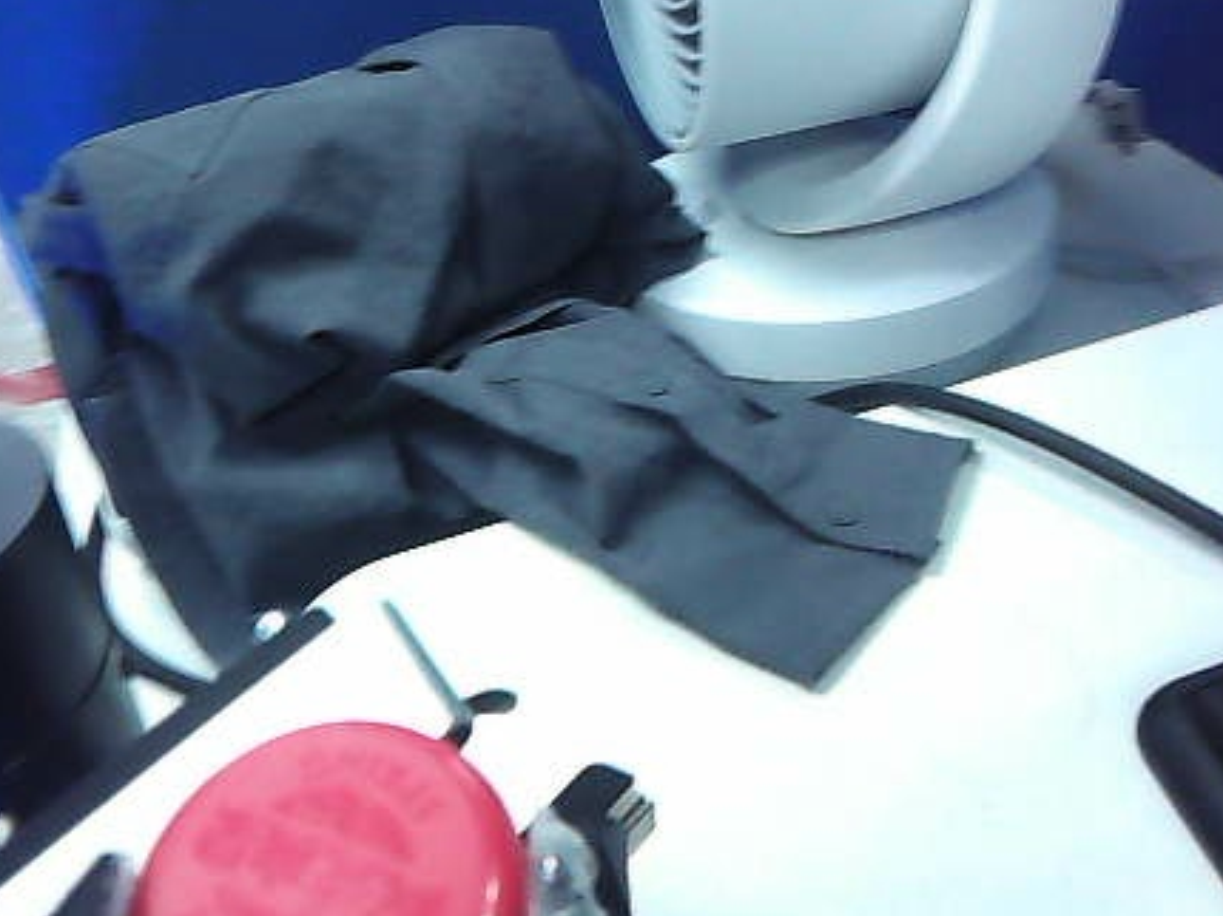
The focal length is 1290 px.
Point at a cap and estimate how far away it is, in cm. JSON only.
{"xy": [331, 888], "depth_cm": 9.1}
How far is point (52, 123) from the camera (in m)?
0.63
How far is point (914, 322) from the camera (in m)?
0.53
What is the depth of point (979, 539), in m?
0.41
